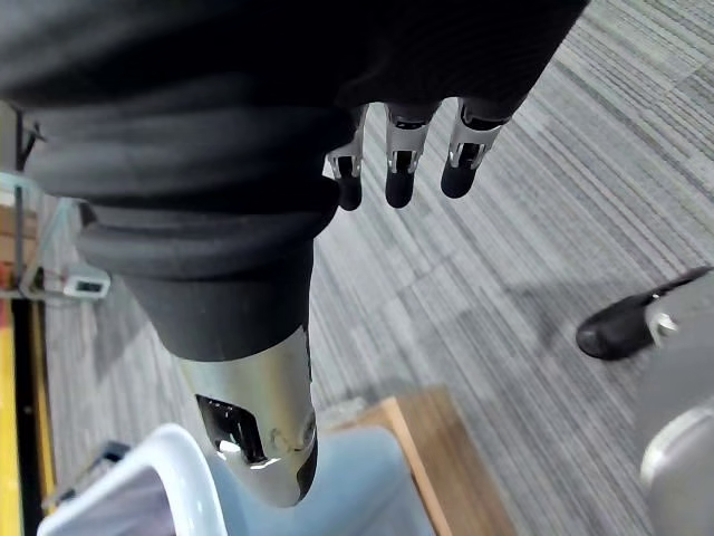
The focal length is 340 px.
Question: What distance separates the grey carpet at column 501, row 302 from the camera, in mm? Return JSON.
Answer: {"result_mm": 584}

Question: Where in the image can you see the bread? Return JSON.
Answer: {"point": null}

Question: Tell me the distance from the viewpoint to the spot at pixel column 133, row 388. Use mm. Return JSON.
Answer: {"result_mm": 1250}

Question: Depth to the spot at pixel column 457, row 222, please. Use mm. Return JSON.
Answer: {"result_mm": 645}

